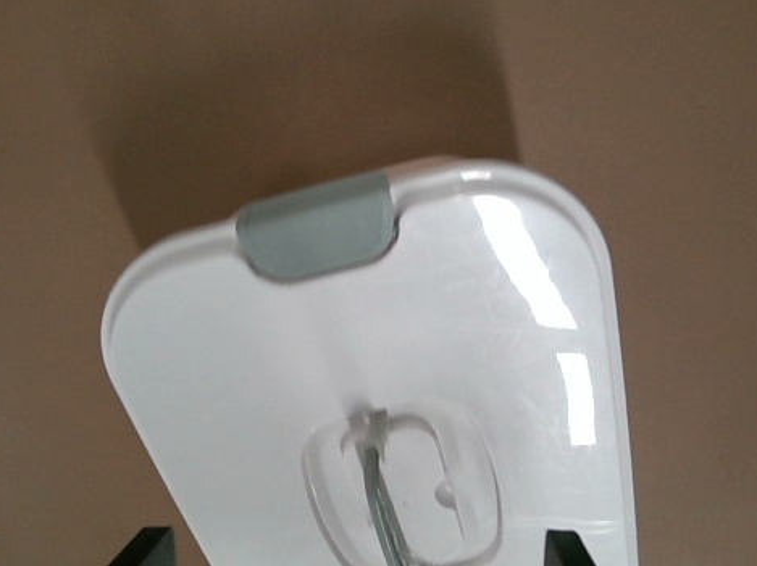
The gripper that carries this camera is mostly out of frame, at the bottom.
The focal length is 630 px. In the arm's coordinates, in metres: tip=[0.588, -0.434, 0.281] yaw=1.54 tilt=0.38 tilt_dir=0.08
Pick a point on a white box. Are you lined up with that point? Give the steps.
White box: at (267, 339)
Where the gripper would land: (361, 333)
Error right in the image ≈ -0.043 m
Error up in the image ≈ -0.002 m
Image right, in the arm's axes = (cos(yaw), sin(yaw)) = (cos(1.54), sin(1.54)) = (0.031, 1.000)
Image up, in the arm's axes = (-sin(yaw), cos(yaw)) = (-1.000, 0.031)
Move = error right * image right + error up * image up = -0.043 * (0.031, 1.000) + (-0.002) * (-1.000, 0.031) = (0.001, -0.043) m
Target = tip + move = (0.588, -0.434) + (0.001, -0.043) = (0.589, -0.477) m
Length of the move = sqrt(0.001^2 + (-0.043)^2) = 0.043 m
Lined up (within 0.02 m)? 0.043 >= 0.02, so no
